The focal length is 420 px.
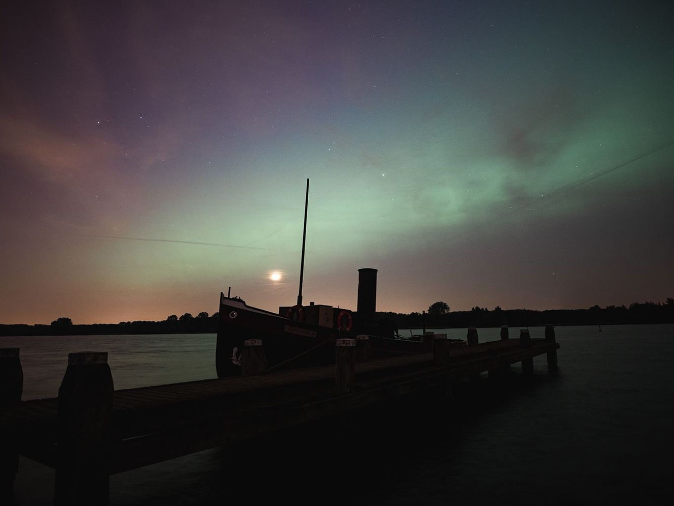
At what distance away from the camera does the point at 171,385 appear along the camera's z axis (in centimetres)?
797

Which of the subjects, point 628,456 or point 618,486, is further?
point 628,456

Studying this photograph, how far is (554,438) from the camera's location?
12.2 meters

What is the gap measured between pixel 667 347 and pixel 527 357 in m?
49.6

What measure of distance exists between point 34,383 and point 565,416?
34.5 metres

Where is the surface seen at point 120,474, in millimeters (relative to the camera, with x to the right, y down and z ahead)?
(-4786, 4910, 9263)

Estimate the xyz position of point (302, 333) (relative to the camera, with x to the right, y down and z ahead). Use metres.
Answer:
(-1.44, 3.36, 17.36)

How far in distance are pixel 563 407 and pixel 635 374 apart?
52.9 feet

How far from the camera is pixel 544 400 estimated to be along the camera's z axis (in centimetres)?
1817

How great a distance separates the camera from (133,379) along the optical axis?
33050 mm

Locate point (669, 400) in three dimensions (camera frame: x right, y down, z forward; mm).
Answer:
(14471, 6455, 18757)

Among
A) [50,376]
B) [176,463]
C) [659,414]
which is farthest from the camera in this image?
[50,376]

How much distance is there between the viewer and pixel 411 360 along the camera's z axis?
13644 millimetres

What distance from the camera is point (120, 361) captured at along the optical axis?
180ft

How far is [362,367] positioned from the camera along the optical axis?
11.8 meters

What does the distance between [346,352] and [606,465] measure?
654 cm

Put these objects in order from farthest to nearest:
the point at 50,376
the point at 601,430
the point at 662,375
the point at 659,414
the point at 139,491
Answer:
the point at 50,376 → the point at 662,375 → the point at 659,414 → the point at 601,430 → the point at 139,491

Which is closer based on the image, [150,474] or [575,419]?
[150,474]

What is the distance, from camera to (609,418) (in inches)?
591

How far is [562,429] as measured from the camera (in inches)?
523

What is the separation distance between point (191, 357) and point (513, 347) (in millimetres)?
48626

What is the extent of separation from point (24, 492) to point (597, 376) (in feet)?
97.0

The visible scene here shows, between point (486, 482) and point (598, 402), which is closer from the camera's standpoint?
point (486, 482)
